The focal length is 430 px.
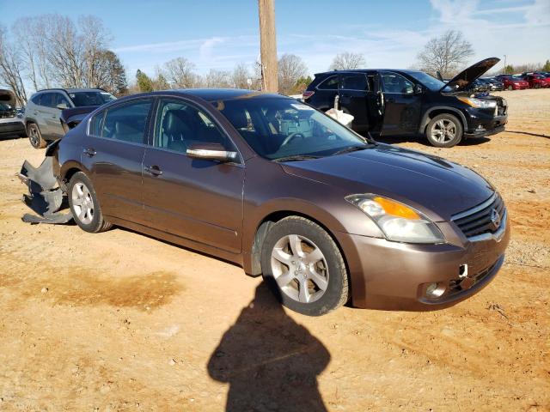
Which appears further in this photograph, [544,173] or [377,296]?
[544,173]

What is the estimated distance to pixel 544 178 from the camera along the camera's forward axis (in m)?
6.77

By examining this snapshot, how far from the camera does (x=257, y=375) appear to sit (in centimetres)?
251

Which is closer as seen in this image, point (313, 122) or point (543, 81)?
point (313, 122)

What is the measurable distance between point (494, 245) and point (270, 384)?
5.71 feet

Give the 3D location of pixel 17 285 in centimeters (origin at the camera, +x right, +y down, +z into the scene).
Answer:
(-224, 69, 378)

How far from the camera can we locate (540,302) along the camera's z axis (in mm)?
3160

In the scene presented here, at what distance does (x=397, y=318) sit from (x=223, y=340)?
1.23m

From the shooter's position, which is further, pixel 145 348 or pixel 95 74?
pixel 95 74

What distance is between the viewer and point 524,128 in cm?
1250

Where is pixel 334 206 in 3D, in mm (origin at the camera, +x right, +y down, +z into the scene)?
(387, 3, 2814)

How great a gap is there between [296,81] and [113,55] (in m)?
28.3

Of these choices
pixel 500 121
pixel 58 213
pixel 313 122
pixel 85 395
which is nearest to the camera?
pixel 85 395

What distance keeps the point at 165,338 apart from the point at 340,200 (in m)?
1.49

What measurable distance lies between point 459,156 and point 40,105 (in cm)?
1144

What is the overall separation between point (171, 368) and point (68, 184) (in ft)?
10.9

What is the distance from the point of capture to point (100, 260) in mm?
4281

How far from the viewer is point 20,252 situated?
458 centimetres

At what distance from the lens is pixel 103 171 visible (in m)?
4.45

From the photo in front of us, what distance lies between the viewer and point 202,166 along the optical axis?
353cm

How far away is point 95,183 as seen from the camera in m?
4.59

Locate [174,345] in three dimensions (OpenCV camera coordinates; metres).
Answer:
(-0.66, 0.91, 2.83)

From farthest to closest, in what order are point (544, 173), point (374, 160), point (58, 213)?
1. point (544, 173)
2. point (58, 213)
3. point (374, 160)
